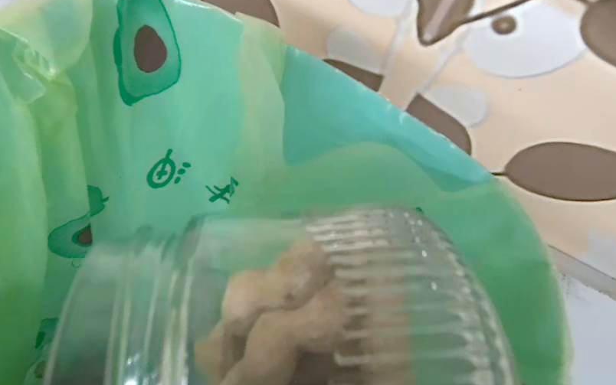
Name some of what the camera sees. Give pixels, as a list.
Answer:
- ribbed jar (421,352)

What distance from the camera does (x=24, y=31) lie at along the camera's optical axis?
0.17 m

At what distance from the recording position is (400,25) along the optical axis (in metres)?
0.41

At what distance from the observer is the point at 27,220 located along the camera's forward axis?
0.21m

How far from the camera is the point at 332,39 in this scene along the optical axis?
0.44 m

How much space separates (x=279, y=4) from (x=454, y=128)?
7.46 inches

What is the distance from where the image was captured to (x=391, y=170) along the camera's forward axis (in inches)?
8.03

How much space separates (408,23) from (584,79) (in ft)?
0.45

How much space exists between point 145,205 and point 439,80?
277mm

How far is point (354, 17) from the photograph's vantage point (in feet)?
1.37

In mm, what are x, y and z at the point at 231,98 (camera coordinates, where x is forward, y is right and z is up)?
(209, -32, 37)

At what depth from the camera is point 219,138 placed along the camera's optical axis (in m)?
0.22

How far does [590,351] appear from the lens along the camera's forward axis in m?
0.48

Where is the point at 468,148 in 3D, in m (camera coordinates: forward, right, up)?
(0.480, 0.148, 0.041)

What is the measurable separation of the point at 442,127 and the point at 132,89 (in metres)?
0.32
